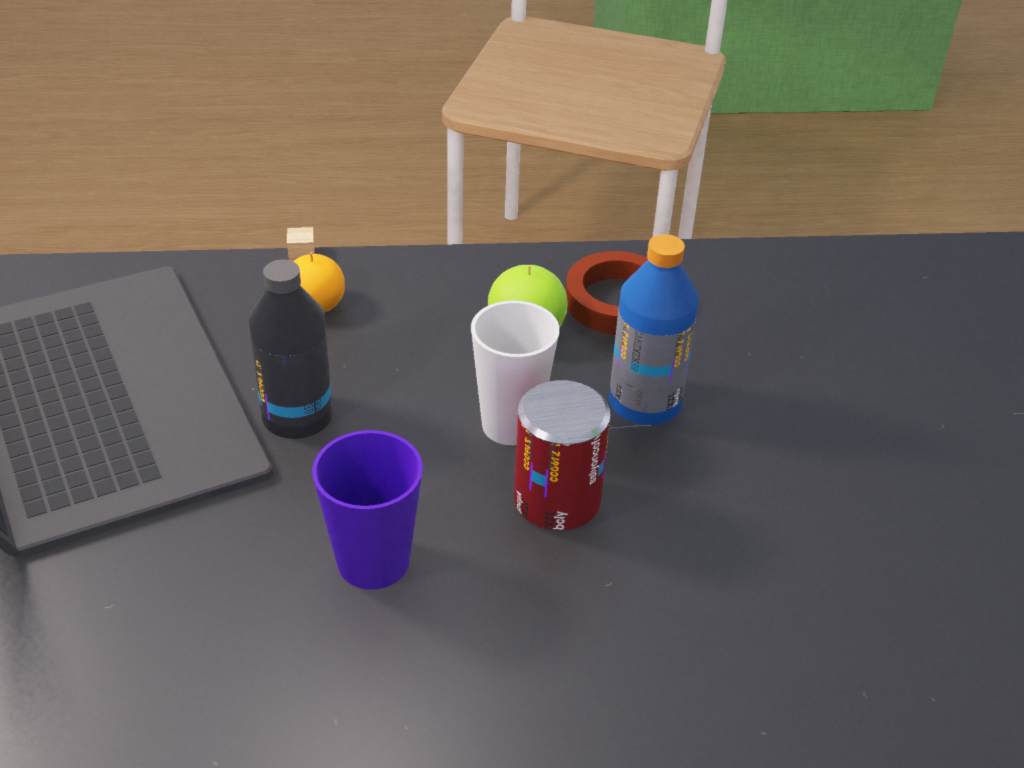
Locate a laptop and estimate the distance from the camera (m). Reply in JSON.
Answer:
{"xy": [113, 412], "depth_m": 1.147}

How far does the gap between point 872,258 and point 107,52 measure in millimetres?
2480

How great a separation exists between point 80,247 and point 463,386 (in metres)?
1.704

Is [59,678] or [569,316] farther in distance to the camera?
[569,316]

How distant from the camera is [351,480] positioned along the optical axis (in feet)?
3.350

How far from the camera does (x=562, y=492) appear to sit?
1038mm

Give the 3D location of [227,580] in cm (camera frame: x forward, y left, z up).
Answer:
(102.4, 22.7, -15.7)

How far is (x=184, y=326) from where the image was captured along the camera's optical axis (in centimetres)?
123.9

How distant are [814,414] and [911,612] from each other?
0.762ft

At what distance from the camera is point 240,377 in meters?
1.205

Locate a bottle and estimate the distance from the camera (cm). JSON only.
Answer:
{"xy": [290, 355], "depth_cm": 108.2}

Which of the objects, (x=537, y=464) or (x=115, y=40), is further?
(x=115, y=40)

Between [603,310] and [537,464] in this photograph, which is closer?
[537,464]

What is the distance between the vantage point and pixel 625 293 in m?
1.109

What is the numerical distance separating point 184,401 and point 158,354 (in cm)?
7.4

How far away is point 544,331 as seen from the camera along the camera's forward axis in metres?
1.120

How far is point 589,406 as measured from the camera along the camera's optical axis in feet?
3.372

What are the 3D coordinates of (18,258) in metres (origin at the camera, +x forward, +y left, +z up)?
(1.332, 0.512, 0.130)

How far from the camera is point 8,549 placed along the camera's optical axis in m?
1.021
